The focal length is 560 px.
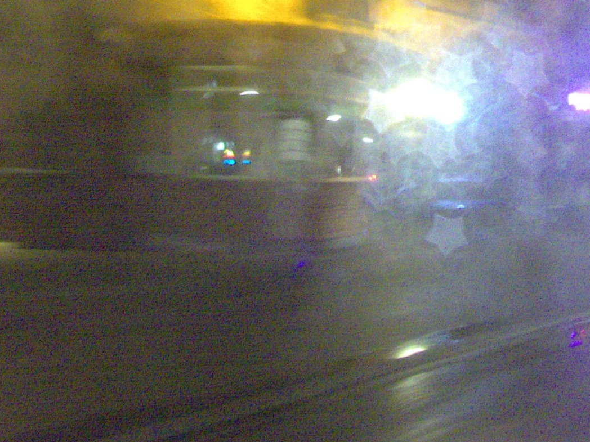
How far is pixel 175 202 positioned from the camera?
9211mm

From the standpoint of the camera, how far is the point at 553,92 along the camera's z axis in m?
17.3

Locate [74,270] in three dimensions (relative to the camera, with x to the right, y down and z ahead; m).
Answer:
(-2.81, 0.59, 7.79)

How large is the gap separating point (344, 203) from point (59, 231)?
4.29 meters

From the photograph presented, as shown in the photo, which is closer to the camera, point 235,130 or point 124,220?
point 124,220

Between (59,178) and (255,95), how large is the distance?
123 inches

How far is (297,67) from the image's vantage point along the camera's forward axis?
862cm

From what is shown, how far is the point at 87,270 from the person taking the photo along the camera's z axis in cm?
776

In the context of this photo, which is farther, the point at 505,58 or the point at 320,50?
the point at 505,58

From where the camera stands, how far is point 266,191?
868cm

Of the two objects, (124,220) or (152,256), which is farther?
(124,220)

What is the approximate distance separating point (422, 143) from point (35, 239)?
9697 millimetres

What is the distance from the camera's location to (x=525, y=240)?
34.6ft

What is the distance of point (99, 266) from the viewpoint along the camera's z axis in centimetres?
793

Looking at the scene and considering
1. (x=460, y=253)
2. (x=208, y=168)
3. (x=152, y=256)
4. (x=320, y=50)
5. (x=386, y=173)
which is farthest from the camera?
(x=386, y=173)

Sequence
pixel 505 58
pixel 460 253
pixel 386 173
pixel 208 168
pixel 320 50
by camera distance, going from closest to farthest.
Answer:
pixel 320 50, pixel 460 253, pixel 208 168, pixel 386 173, pixel 505 58

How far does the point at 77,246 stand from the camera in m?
9.00

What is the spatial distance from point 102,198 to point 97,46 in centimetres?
223

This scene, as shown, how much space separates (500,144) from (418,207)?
7126mm

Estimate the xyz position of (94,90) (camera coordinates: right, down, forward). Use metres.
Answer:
(-3.07, -1.97, 9.09)

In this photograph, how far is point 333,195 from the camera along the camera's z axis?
8.94 meters

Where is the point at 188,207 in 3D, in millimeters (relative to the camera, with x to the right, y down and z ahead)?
(-1624, -212, 9015)

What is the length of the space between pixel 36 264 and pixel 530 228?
9.98 m
